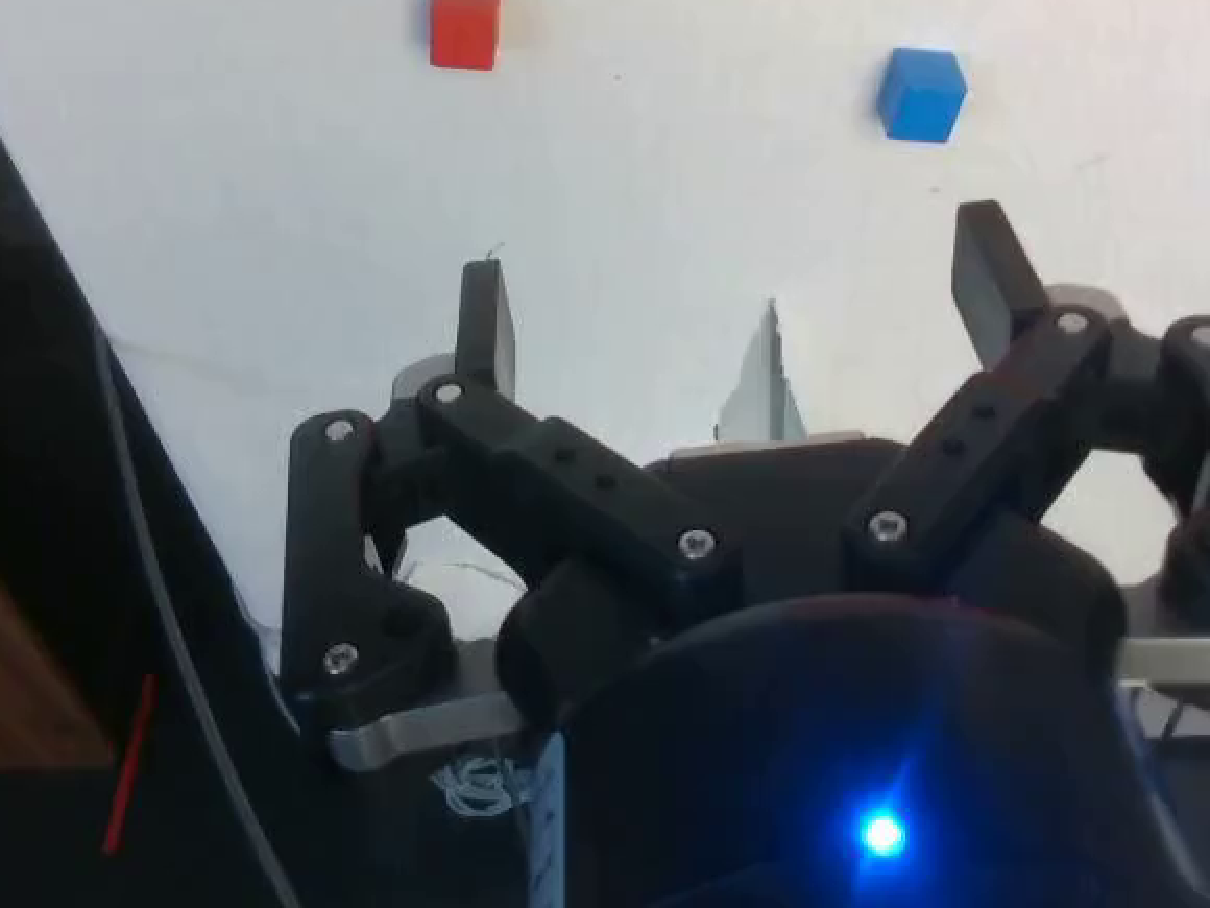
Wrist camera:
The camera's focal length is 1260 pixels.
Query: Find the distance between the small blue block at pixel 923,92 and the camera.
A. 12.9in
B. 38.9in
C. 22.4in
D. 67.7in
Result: C
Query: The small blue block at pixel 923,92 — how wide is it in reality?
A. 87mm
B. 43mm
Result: B
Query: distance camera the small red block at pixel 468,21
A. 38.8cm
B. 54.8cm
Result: B
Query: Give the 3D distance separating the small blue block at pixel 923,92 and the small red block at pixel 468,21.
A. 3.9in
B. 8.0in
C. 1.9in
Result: B
